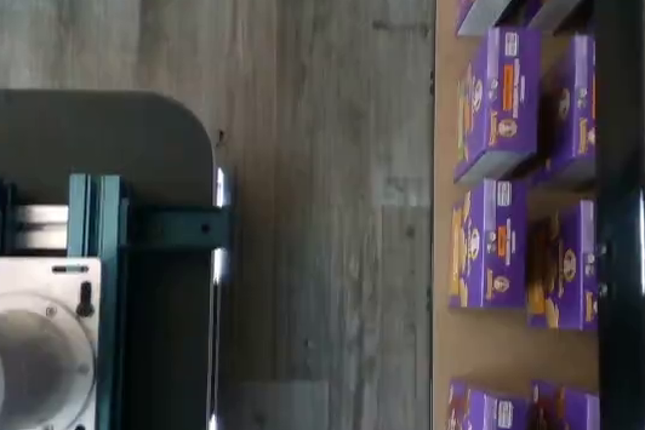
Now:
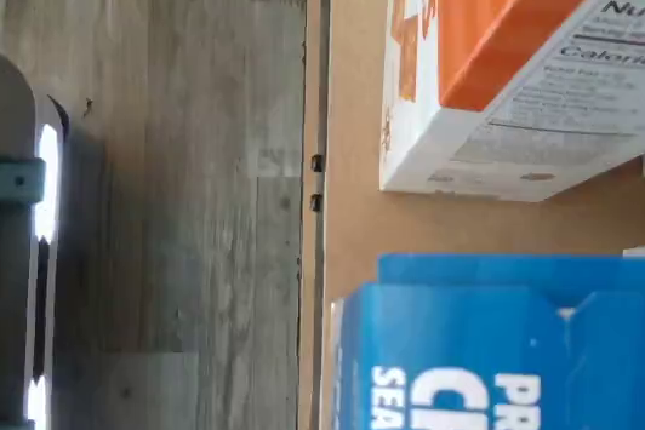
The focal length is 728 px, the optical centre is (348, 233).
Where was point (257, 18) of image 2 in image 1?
[382, 48]
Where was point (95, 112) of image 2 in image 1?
[226, 143]
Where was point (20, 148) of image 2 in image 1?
[203, 195]
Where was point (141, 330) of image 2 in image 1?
[272, 357]
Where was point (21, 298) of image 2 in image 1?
[202, 341]
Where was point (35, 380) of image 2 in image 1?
[212, 420]
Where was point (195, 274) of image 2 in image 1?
[324, 302]
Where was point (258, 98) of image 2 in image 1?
[383, 128]
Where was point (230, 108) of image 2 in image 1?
[356, 138]
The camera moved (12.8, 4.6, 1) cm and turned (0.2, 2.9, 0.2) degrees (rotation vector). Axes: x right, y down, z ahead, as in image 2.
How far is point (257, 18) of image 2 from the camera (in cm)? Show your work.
In image 1: (382, 48)
Lens distortion: small
With the camera's turn undone = (382, 48) rotated by (-0.2, -2.9, -0.2) degrees = (344, 51)
Shift in x = 344 − 257 = 87 px
Pixels from centre = 344 − 348 = -4 px
Depth = (focal length × move right − pixels from centre × move ahead) / shift = (728 × 12.8 − (-4) × 1) / 87 = (9318.4 − (-4)) / 87 = 9322.4 / 87 = 107.2 cm
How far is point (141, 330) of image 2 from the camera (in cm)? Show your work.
In image 1: (272, 357)
Lens distortion: small
With the camera's turn undone = (272, 357) rotated by (-0.2, -2.9, -0.2) degrees = (235, 361)
Shift in x = 235 − 141 = 94 px
Pixels from centre = 235 − 348 = -113 px
Depth = (focal length × move right − pixels from centre × move ahead) / shift = (728 × 12.8 − (-113) × 1) / 94 = (9318.4 − (-113)) / 94 = 9431.4 / 94 = 100.3 cm
